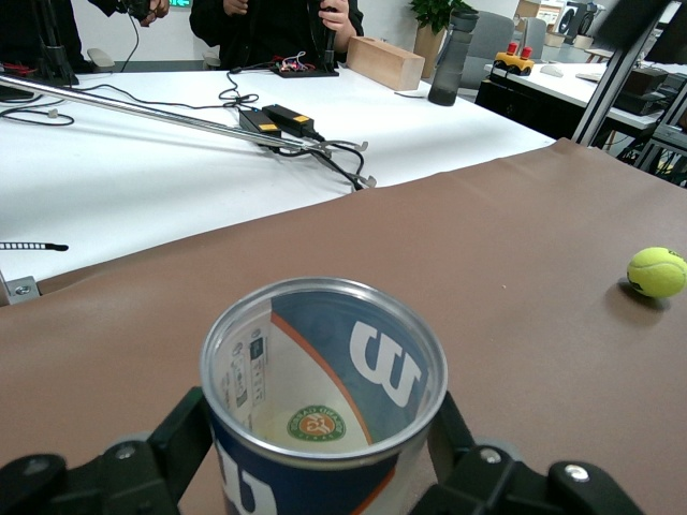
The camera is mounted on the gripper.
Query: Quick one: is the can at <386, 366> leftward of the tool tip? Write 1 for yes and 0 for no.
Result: 0
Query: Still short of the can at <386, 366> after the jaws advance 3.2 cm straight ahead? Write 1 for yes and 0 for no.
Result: 0
